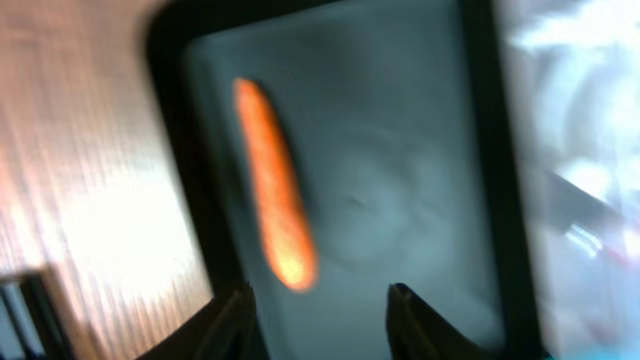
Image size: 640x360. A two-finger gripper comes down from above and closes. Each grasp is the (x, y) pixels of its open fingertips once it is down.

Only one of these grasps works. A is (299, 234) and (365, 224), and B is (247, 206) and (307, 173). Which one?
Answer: B

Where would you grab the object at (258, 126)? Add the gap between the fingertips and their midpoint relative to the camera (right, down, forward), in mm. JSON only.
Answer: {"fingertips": [[244, 193], [312, 180]], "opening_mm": 44, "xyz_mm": [-27, 4, 207]}

